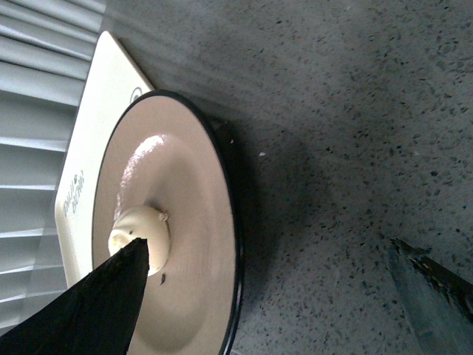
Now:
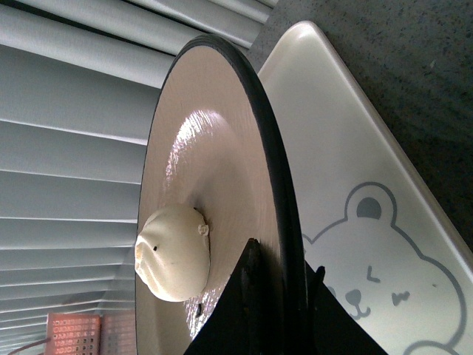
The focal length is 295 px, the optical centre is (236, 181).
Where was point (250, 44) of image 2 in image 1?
[87, 57]
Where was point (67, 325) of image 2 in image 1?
out of view
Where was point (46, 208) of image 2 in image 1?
out of view
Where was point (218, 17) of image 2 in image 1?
[60, 40]
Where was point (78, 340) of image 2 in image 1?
out of view
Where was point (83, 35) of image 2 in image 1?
out of view
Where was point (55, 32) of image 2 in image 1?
out of view
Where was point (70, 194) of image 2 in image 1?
out of view
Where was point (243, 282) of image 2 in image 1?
on the gripper
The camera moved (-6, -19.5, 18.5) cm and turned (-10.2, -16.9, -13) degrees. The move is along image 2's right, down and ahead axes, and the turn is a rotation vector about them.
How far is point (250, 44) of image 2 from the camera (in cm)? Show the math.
Same point in image 1: (87, 57)
Lens distortion: small
Without the rotation = (87, 57) rotated by (10.2, 16.9, 13) degrees = (211, -18)
Parallax in y = -18 − 44 = -62 px
Pixels from centre = -18 − 181 = -199 px
Depth = (focal length × move down − pixels from centre × move ahead) / parallax = (295 × (-19.5) − (-199) × 18.5) / (-62) = (-5752.5 − (-3681.5)) / (-62) = -2071 / (-62) = 33.4 cm
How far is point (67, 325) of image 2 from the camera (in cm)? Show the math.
Same point in image 1: out of view, so can't triangulate
Depth ≈ 99.3 cm
